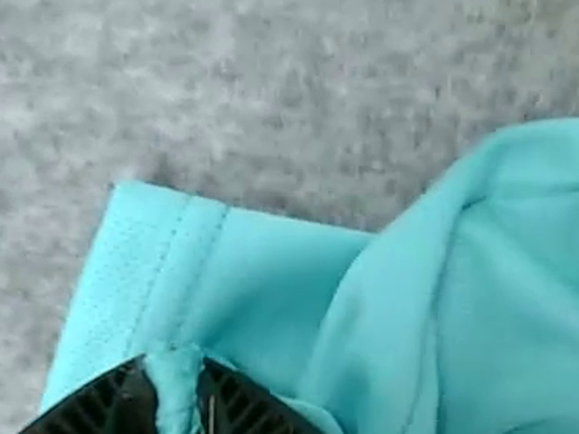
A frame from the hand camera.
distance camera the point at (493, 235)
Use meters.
In this image, the depth of the point at (493, 235) is roughly 0.130m.
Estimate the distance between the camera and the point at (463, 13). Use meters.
The point at (463, 13) has a depth from the camera of 0.134m.
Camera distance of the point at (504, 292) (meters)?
Judging by eye, the point at (504, 292) is 0.131m from the camera.
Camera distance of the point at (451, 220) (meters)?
The camera is separated from the point at (451, 220) by 0.128m.
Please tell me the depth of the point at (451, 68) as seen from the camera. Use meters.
The point at (451, 68) is at a depth of 0.134m.
